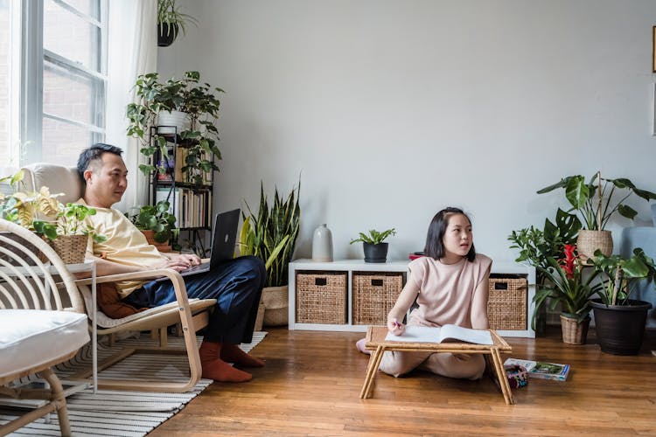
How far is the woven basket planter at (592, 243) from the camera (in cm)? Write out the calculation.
Opposite edges: (576, 245), (613, 245)
Physical size ≈ 23.1 cm
Apparent size = 613 − 576 = 37 px
Focal length ≈ 560 px
Depth = focal length × physical size ÷ apparent size = 560 × 23.1 ÷ 37 = 349.6 cm
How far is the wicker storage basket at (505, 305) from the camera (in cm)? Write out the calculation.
Opposite edges: (508, 273), (508, 330)
Physical size ≈ 35.8 cm
Apparent size = 330 − 273 = 57 px
Depth = focal length × physical size ÷ apparent size = 560 × 35.8 ÷ 57 = 351.7 cm
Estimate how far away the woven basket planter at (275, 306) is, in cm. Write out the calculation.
Opposite edges: (274, 286), (275, 326)
Physical size ≈ 27.0 cm
Apparent size = √((275 − 274)² + (326 − 286)²) = 40 px
Depth = focal length × physical size ÷ apparent size = 560 × 27.0 ÷ 40 = 378.0 cm
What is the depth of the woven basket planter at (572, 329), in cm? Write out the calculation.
Opposite edges: (574, 318), (574, 345)
Physical size ≈ 16.1 cm
Apparent size = 345 − 318 = 27 px
Depth = focal length × physical size ÷ apparent size = 560 × 16.1 ÷ 27 = 333.9 cm
